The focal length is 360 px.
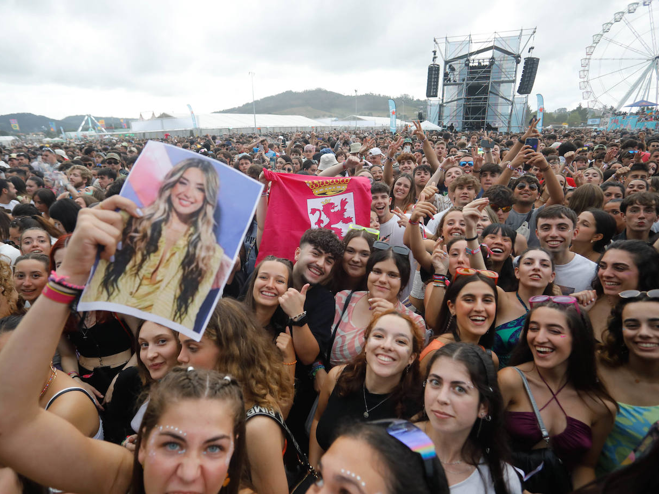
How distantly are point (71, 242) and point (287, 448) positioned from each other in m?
1.74

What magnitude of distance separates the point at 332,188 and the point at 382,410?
3.23m

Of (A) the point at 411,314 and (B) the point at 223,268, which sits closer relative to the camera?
(B) the point at 223,268

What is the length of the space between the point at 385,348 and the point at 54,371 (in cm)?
198

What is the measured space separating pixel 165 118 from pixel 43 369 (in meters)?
55.0

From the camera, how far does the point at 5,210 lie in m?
5.86

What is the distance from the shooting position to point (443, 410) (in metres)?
1.90

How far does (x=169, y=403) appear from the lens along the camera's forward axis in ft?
4.67

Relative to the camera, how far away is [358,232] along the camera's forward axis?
12.1 feet

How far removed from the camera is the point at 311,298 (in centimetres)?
314

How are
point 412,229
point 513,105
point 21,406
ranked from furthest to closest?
point 513,105 → point 412,229 → point 21,406

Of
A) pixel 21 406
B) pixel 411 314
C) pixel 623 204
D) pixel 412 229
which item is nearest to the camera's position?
pixel 21 406

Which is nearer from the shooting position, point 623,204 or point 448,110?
point 623,204

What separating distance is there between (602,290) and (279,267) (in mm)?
2868

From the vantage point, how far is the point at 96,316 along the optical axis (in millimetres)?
2834

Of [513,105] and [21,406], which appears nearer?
[21,406]

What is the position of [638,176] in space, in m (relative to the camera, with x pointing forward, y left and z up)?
(6.35, -5.34, 1.23)

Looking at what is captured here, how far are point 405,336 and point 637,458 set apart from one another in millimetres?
1260

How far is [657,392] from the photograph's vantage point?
2.30 m

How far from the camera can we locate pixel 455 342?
2480 millimetres

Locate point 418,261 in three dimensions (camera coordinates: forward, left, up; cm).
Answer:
(392, -97, -16)

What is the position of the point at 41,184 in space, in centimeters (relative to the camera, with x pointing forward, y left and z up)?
(790, 659, 143)

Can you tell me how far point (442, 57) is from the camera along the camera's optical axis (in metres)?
35.5
